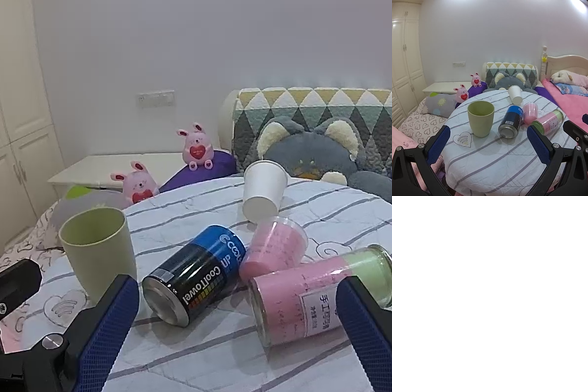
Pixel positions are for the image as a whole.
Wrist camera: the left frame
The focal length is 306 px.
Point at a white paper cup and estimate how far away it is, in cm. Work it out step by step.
Position in the image: (263, 189)
Opposite edges: (244, 188), (283, 196)
Span in the image = √((283 - 244)² + (196 - 188)²) = 40 px
True span ≈ 5.9 cm
Depth = focal length × true span / span in the image = 306 × 5.9 / 40 = 45.1 cm
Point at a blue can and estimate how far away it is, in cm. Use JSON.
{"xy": [197, 281], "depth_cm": 28.6}
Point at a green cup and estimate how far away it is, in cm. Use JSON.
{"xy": [98, 252], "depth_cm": 27.3}
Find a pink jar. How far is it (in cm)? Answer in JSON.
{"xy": [319, 295], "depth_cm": 23.7}
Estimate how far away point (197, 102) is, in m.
1.43
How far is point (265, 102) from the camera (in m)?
1.17
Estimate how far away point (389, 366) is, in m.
0.07
